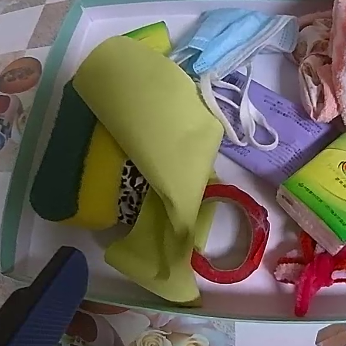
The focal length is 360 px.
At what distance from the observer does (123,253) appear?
20.0 cm

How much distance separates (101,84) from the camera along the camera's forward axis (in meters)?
0.174

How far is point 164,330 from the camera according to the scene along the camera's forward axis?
20.9cm

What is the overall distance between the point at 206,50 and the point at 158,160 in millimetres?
82

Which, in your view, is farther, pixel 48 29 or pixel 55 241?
pixel 48 29

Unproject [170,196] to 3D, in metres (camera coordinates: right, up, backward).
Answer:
(-0.001, -0.011, -0.168)

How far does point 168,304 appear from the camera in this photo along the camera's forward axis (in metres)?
0.208

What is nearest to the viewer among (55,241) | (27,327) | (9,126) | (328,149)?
(27,327)

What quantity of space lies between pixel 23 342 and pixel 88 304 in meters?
0.159

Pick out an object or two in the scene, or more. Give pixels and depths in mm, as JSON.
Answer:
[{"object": "tray", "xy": [13, 202], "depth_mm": 233}]

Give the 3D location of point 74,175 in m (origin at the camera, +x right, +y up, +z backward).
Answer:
(-0.052, -0.001, -0.185)

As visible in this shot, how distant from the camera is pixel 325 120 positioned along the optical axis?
0.656ft

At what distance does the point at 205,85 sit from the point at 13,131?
17.8cm

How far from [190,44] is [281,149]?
0.084 m

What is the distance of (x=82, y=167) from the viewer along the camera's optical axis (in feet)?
0.611

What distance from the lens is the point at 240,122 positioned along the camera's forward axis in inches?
8.54

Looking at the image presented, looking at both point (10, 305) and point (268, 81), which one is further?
point (268, 81)

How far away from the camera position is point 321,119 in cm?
19.9
